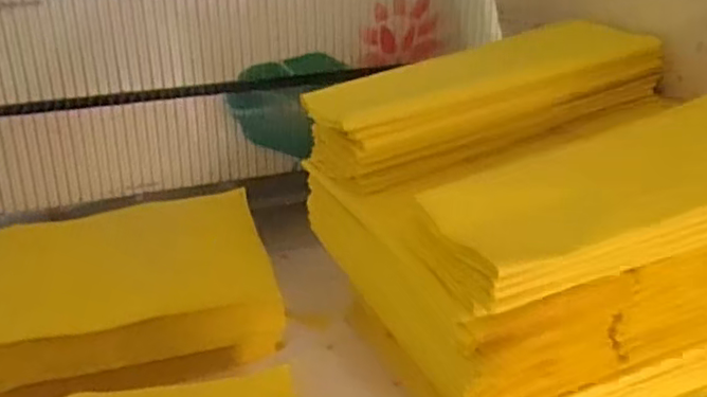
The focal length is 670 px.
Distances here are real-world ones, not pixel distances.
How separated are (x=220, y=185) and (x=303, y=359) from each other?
0.342 metres

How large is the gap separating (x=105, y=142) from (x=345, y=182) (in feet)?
1.518

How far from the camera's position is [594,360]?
528 mm

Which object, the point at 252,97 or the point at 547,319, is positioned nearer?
the point at 547,319

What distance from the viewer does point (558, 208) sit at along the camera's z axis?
518 millimetres

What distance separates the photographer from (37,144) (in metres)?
0.936

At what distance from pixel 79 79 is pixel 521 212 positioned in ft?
2.260

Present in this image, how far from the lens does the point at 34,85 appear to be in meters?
0.910

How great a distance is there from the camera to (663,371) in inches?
22.28

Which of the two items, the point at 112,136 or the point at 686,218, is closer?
the point at 686,218

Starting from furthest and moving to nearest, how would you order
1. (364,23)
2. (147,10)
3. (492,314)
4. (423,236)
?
(364,23) > (147,10) > (423,236) > (492,314)

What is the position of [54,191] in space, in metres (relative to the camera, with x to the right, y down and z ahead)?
(-0.436, -0.011, 0.968)

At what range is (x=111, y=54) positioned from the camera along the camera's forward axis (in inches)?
37.21

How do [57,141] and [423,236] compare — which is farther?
[57,141]

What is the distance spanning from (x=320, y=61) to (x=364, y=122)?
436 mm

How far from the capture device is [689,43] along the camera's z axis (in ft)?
2.331

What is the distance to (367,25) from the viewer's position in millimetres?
1046

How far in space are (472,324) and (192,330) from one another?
42.1 centimetres

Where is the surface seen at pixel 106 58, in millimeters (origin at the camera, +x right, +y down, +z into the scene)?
(-352, -199, 943)

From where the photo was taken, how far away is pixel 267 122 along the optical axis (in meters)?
1.043

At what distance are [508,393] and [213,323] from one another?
15.71 inches

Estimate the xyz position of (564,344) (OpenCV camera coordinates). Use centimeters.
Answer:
(15.7, 10.9, 50.6)

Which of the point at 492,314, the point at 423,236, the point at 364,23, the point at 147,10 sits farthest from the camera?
the point at 364,23
